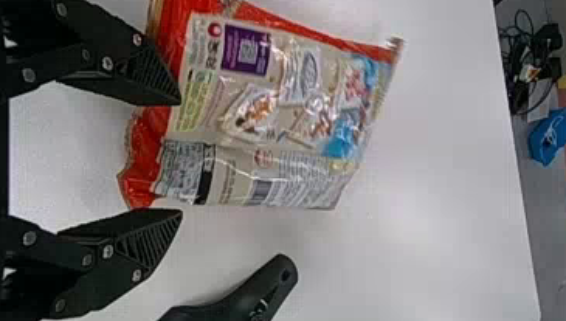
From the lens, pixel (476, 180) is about 49.6 cm away.
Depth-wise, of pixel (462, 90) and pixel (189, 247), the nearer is pixel (189, 247).
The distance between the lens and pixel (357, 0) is 32.1 cm.
